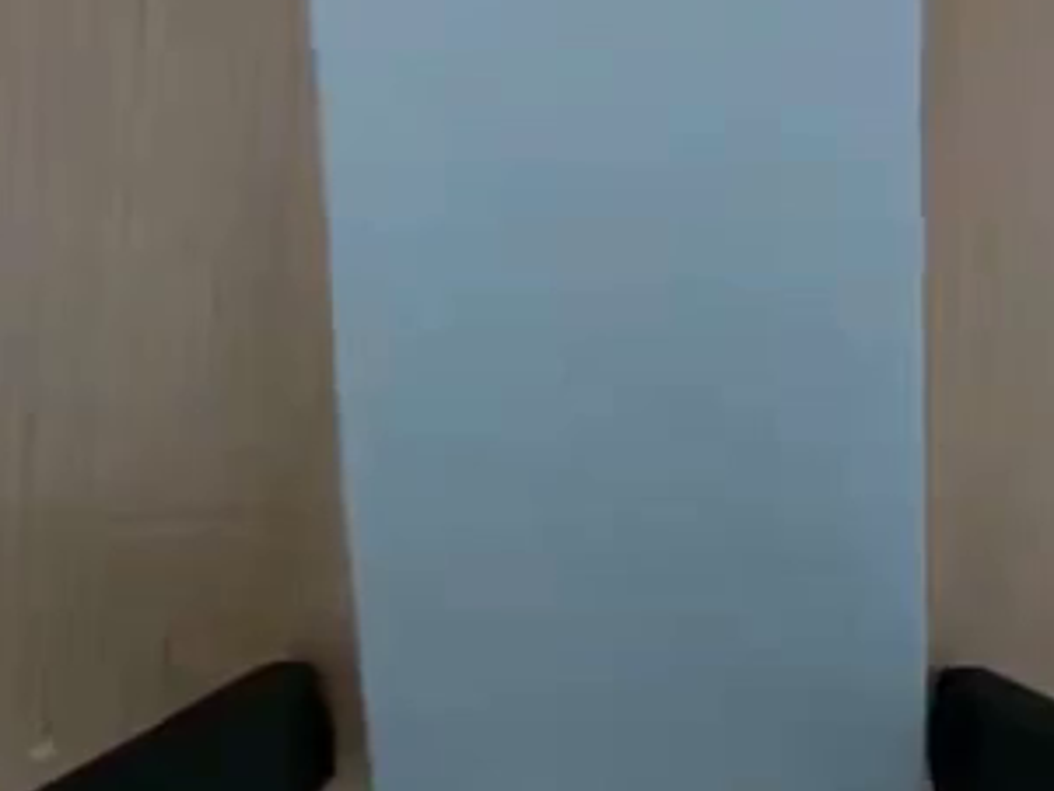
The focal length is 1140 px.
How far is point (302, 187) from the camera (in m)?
0.100
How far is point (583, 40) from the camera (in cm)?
9.2
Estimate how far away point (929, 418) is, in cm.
10.2
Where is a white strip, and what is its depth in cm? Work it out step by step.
Position in the image: (621, 50)
Edge pixels: (351, 513), (918, 507)
Span in the image = √((918 − 351)² + (513 − 507)²) = 567 px
True span ≈ 4.9 cm
Depth = focal length × true span / span in the image = 1140 × 4.9 / 567 = 9.9 cm
